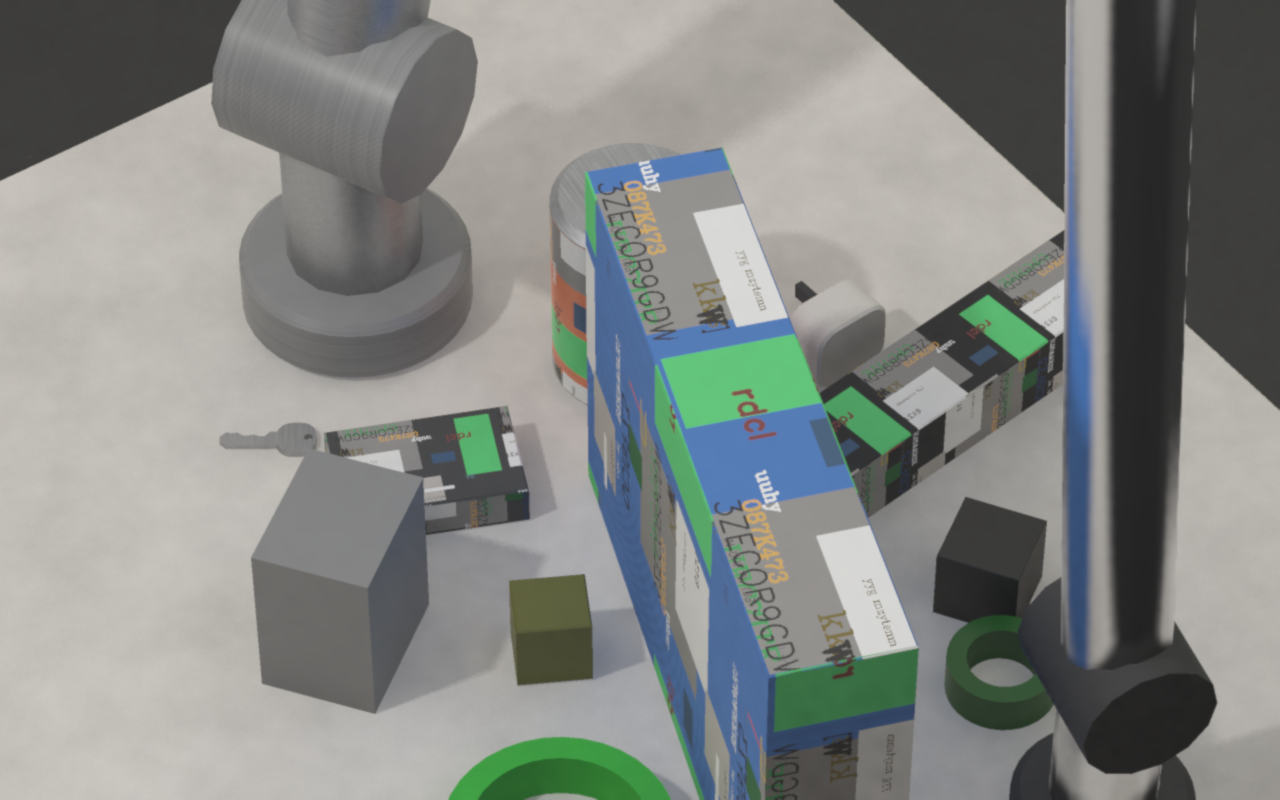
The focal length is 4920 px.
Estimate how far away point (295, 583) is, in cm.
209.6
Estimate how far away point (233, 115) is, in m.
2.203
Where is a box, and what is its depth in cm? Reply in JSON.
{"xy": [735, 501], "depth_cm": 196.8}
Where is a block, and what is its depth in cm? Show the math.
Position in the image: (988, 562)
Endpoints: (973, 620), (1005, 509)
Span in pixels = √((1005 - 973)² + (620 - 509)²) = 116 px
Physical span ≈ 5.1 cm
Depth = focal length × physical span / span in pixels = 4920 × 5.1 / 116 = 216.3 cm
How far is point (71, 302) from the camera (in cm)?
231.4
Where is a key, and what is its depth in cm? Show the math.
Position in the image: (279, 440)
Endpoints: (219, 440), (316, 440)
Span in pixels = 316 - 219 = 97 px
Physical span ≈ 4.4 cm
Depth = focal length × physical span / span in pixels = 4920 × 4.4 / 97 = 223.2 cm
